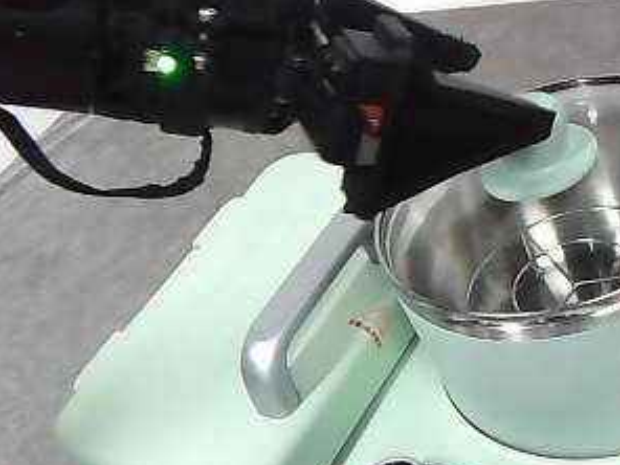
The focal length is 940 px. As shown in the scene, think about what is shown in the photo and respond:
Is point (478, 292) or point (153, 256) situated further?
point (153, 256)

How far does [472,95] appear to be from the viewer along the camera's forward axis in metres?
0.36

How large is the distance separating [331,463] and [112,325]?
0.32 metres

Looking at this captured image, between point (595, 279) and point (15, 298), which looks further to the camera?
point (15, 298)

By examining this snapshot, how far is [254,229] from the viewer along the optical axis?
58.9 centimetres

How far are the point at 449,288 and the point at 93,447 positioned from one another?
0.21 meters

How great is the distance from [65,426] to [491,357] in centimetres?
25.6

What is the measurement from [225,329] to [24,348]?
0.30 m

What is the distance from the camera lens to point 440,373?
435 millimetres

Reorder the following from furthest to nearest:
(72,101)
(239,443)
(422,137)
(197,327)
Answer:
(197,327) > (239,443) > (422,137) > (72,101)

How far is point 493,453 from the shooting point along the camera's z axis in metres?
0.43

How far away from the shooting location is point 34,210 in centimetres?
93.5

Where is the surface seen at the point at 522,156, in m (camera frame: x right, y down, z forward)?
(0.087, -0.031, 0.390)

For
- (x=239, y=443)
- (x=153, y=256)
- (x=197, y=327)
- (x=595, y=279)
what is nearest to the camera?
(x=595, y=279)

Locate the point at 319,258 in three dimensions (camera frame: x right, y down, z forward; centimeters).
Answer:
(0.5, 1.3, 47.9)

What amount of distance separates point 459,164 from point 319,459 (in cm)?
16.6

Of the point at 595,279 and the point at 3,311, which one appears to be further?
the point at 3,311

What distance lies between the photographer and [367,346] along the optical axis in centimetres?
48.0

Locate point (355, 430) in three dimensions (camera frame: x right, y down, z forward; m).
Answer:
(0.023, 0.101, 0.472)

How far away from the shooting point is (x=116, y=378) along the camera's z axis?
530 mm

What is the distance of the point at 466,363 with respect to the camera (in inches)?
15.71

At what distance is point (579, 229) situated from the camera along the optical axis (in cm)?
39.5
